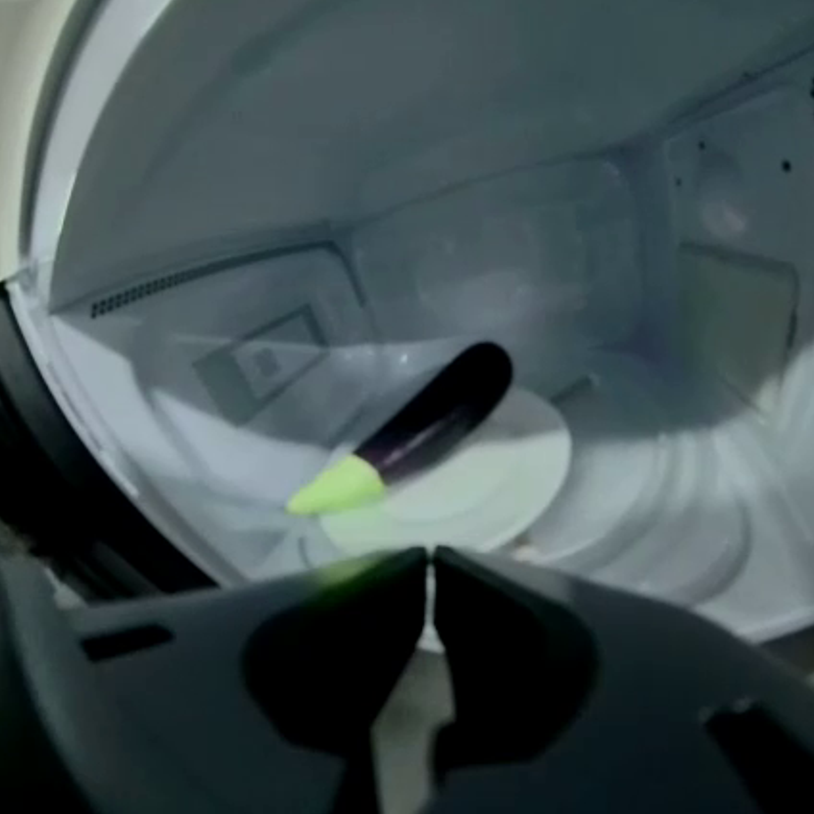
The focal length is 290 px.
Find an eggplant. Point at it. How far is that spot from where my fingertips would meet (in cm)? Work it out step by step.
Where the fingertips would meet: pixel (409, 544), depth ≈ 10.7 cm
Eggplant: pixel (457, 400), depth ≈ 16.8 cm
Forward = object depth − fingertip depth = 16.8 − 10.7 = 6.1 cm
Right of the fingertips ≈ 2.5 cm
Down from the fingertips ≈ -5.8 cm
Straight-line distance = √(forward² + right² + down²) = √(6.1² + 2.5² + (-5.8)²) = 8.8 cm
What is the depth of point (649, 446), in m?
0.139
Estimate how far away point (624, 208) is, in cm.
17.8
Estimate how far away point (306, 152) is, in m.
0.125
